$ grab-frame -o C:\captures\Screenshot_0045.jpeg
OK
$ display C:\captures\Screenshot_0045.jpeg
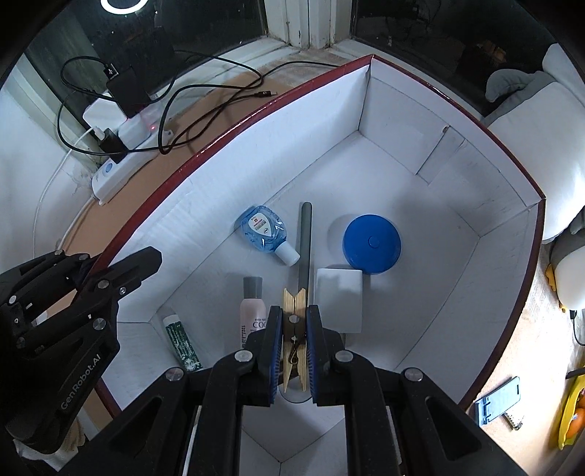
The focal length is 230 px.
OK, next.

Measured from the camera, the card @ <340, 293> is 158 millimetres away.
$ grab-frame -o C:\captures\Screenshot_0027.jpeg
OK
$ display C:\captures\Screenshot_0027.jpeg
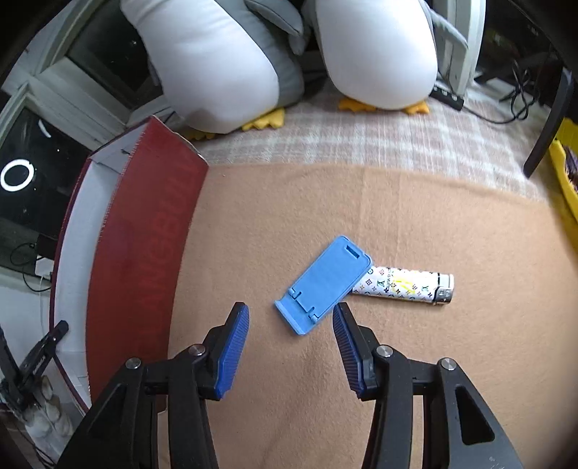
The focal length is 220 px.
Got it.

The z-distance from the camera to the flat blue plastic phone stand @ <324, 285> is 165 millimetres.
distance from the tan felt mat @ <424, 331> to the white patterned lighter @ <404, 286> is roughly 42 millimetres
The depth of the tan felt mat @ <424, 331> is 142 millimetres.
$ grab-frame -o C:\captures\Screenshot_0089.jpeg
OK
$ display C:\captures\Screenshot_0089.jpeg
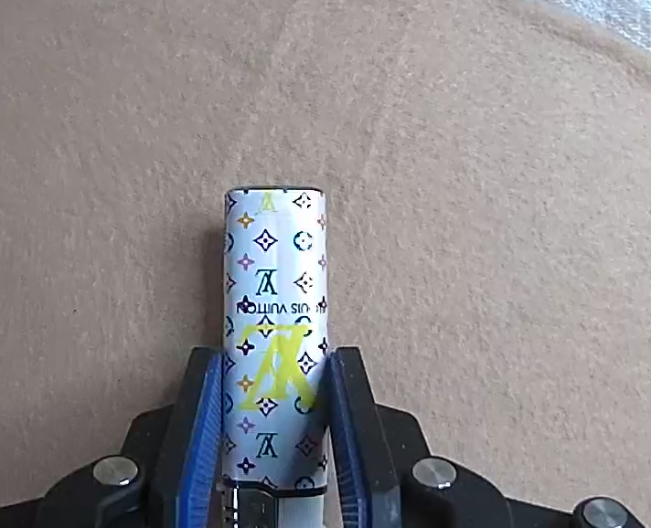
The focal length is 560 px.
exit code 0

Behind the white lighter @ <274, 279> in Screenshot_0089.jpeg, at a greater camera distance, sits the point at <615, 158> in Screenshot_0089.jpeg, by 31 millimetres.
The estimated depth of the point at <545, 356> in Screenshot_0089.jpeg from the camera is 141 millimetres.
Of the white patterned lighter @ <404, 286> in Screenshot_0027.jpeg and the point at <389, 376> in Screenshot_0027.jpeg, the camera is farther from the white patterned lighter @ <404, 286> in Screenshot_0027.jpeg.
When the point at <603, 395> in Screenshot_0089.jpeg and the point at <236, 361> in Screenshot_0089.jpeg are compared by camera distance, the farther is the point at <603, 395> in Screenshot_0089.jpeg.
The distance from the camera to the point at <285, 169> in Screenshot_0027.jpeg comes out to 212 millimetres.
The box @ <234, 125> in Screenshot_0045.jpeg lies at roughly 108 millimetres from the camera.
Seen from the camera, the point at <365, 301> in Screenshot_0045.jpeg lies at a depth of 177 millimetres.
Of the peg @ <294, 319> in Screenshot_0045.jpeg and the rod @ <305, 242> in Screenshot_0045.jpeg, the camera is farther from the rod.
